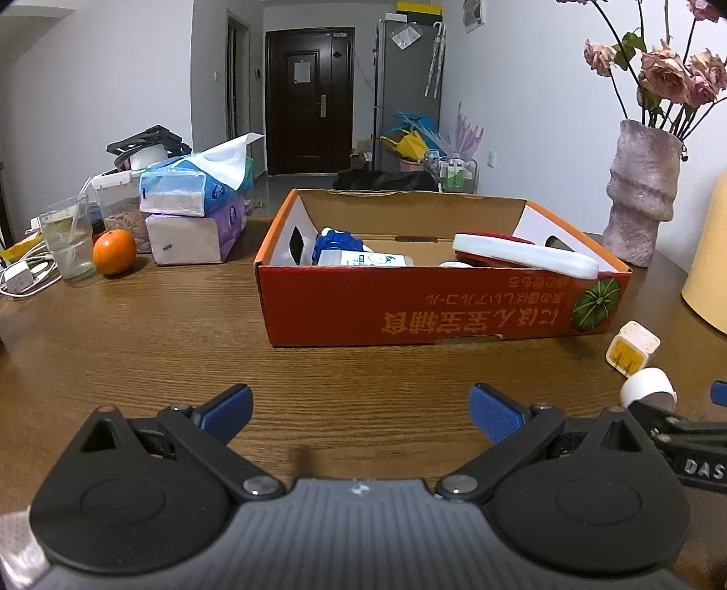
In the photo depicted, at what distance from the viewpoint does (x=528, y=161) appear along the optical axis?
4.141 feet

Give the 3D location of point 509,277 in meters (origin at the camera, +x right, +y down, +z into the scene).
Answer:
(0.108, -0.018, 0.232)

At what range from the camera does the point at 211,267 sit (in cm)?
37.4

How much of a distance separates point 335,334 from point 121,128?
2.96 m

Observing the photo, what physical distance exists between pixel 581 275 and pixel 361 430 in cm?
17.4

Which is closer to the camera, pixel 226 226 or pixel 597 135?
pixel 226 226

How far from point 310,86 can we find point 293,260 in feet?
14.88

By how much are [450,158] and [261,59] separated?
134.67 inches

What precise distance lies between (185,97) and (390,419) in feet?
9.01

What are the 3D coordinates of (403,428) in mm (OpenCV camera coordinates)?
(25, 77, 198)

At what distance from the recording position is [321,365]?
0.24 metres

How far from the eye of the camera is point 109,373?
0.22 meters

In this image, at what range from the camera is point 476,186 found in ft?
6.12

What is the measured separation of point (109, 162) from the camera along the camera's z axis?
2091 millimetres

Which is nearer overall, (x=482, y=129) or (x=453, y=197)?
(x=453, y=197)

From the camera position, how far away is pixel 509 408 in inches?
4.10

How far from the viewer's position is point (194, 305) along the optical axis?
308 mm

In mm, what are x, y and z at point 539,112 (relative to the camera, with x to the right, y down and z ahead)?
(734, -787, 1106)

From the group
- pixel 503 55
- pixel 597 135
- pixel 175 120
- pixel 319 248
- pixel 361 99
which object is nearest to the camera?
pixel 319 248

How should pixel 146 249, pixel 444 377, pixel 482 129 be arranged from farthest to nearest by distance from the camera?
pixel 482 129, pixel 146 249, pixel 444 377

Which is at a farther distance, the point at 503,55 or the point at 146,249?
the point at 503,55

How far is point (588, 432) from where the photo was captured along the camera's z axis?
0.08 metres

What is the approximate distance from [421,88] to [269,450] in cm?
302.1
